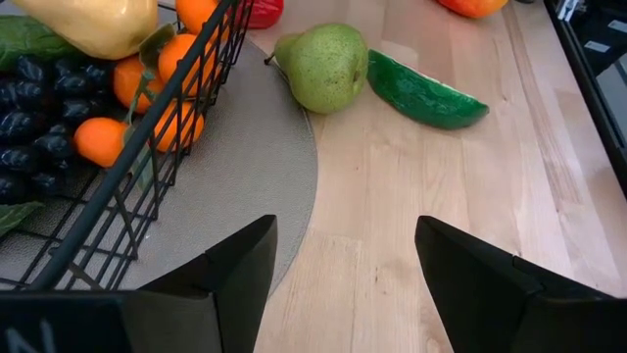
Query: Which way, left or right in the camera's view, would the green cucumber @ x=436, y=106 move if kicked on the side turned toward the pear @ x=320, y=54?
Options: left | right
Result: right
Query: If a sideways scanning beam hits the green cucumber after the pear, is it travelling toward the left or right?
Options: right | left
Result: right
